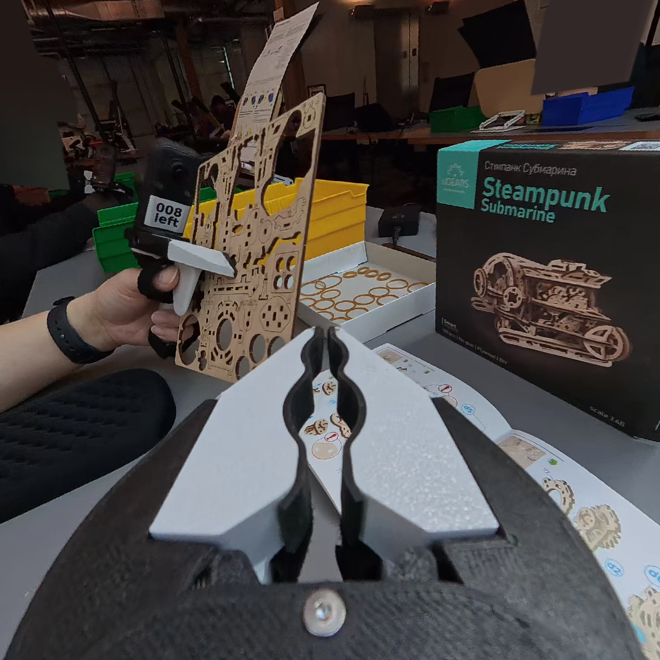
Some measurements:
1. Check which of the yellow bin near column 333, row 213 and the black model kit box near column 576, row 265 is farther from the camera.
the yellow bin
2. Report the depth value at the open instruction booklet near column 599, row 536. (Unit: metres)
~0.19m
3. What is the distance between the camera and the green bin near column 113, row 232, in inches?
~25in
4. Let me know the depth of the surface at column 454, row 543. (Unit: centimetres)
~6cm
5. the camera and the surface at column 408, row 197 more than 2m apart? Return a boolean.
true
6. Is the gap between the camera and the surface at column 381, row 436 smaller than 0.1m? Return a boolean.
true
